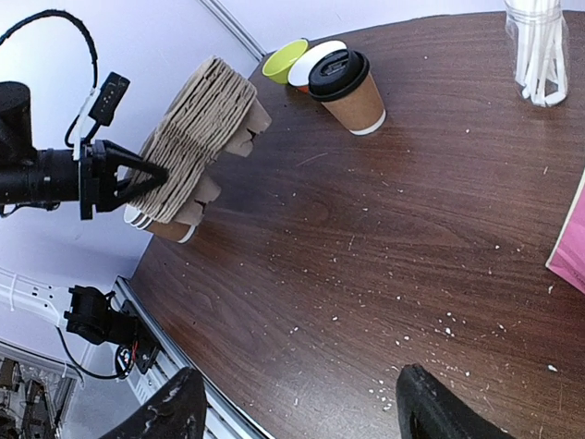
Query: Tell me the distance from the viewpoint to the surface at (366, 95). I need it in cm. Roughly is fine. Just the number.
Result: 37
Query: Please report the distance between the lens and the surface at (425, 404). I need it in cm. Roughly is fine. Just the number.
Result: 7
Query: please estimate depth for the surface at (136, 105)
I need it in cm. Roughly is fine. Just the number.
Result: 65
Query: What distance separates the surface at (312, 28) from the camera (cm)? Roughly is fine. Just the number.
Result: 66
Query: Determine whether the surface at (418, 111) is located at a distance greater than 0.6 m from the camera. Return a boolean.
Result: false
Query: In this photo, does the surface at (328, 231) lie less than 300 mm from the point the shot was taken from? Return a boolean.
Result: false
